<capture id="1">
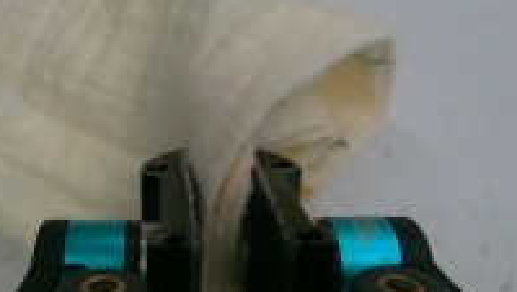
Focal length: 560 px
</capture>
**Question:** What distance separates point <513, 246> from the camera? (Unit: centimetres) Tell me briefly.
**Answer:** It's 13.2 cm away.

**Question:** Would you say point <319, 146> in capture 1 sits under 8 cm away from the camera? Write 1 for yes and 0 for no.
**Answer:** 0

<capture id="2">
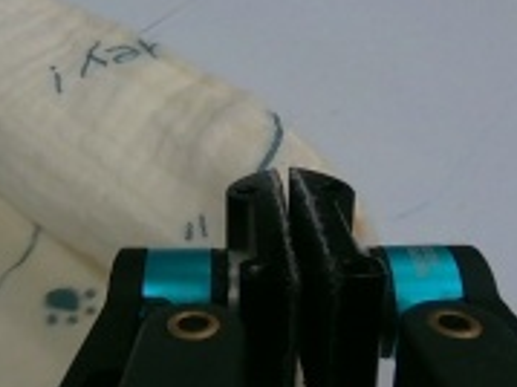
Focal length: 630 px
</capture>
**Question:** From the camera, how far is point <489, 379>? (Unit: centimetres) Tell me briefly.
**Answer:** I'd say 6.3 cm.

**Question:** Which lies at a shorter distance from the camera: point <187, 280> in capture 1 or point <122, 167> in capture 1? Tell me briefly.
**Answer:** Closer: point <187, 280> in capture 1

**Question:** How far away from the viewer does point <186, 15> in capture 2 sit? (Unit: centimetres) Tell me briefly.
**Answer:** Its depth is about 26.7 cm.

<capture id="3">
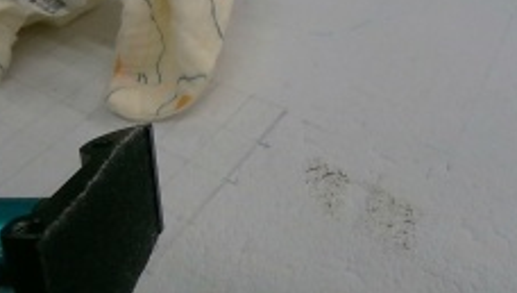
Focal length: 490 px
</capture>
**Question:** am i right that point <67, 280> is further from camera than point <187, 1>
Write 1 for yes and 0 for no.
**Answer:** 0

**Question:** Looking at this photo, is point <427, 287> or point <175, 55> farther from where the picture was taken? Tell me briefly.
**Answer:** My answer is point <175, 55>.

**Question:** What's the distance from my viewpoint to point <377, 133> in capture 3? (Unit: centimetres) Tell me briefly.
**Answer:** About 21.4 cm from the camera.

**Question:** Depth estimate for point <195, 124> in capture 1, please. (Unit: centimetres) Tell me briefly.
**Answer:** 9.9 cm, roughly.

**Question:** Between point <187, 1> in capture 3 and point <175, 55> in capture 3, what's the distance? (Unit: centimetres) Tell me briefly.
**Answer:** roughly 2.6 cm

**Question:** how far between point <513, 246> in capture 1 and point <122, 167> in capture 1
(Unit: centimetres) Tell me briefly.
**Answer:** Roughly 8.7 cm.

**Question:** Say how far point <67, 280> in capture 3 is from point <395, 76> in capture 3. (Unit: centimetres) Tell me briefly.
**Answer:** Straight line: 20.1 cm.

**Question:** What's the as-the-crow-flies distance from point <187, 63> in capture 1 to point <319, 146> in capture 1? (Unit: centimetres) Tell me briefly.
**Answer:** Estimated: 3.3 cm.

